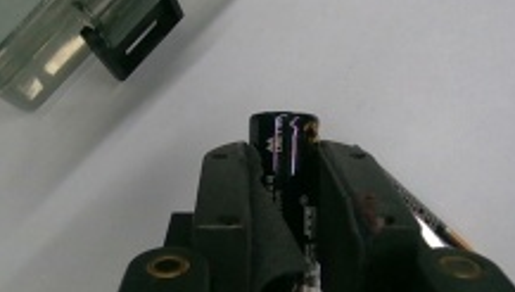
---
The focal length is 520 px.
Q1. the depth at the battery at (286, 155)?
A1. 9.3 cm.

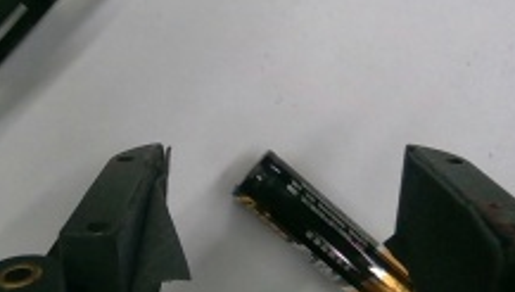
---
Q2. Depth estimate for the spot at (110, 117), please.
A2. 12.5 cm.

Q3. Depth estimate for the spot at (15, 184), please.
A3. 12.0 cm.

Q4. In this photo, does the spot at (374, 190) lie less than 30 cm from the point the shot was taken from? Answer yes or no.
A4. Yes.

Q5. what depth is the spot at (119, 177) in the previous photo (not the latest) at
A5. 14.6 cm.

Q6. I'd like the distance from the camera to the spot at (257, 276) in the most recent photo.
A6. 12.5 cm.

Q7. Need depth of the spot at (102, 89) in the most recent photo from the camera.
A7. 12.6 cm.

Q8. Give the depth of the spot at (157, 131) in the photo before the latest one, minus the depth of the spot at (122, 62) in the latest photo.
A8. 2.2 cm.

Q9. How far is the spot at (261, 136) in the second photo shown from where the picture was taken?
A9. 13.0 cm.

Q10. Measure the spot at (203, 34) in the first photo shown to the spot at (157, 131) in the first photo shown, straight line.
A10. 3.2 cm.

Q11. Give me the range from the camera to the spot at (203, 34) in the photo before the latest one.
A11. 15.5 cm.

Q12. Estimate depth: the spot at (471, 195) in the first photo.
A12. 15.6 cm.

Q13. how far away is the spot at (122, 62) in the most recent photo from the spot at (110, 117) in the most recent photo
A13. 1.4 cm.

